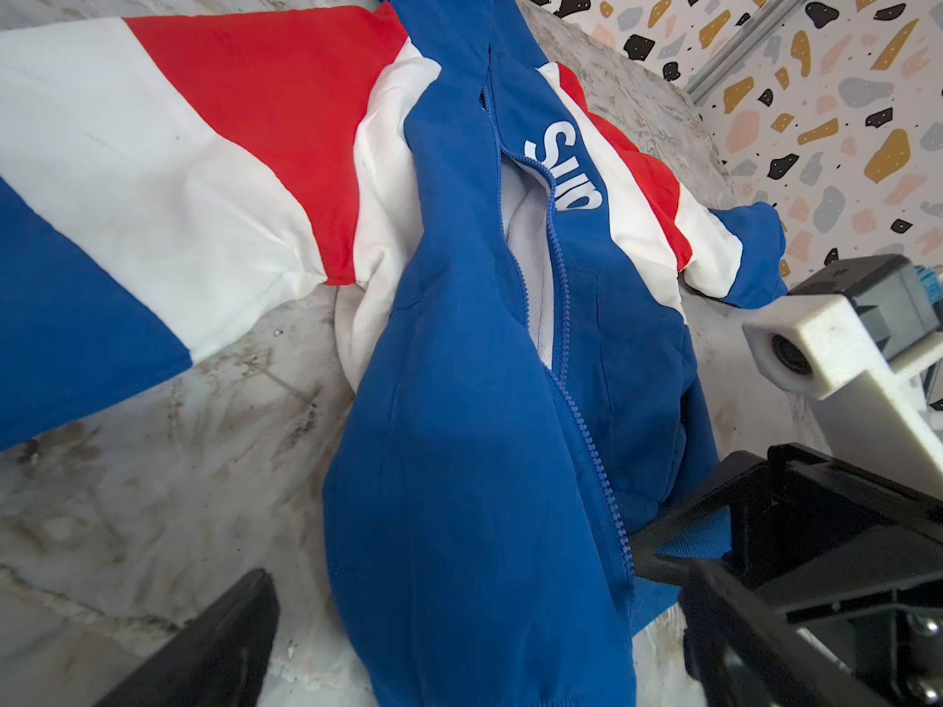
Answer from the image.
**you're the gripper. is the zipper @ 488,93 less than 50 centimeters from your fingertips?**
Yes

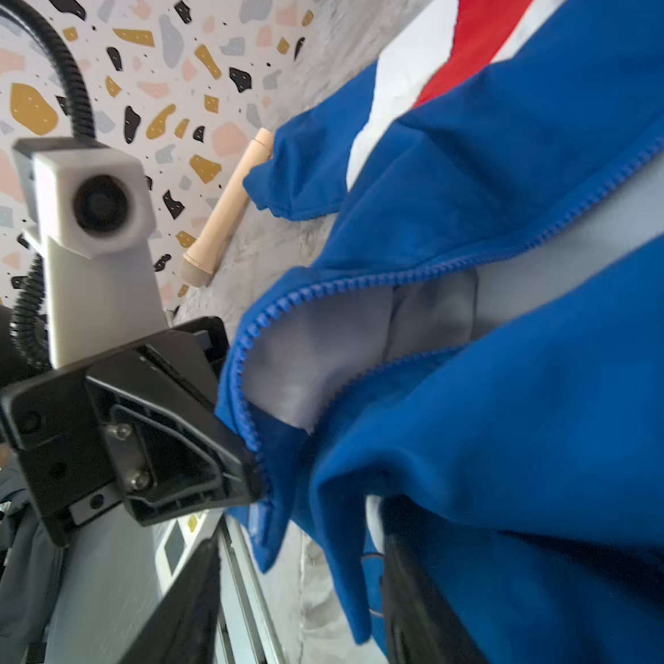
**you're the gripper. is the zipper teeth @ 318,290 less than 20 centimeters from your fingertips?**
Yes

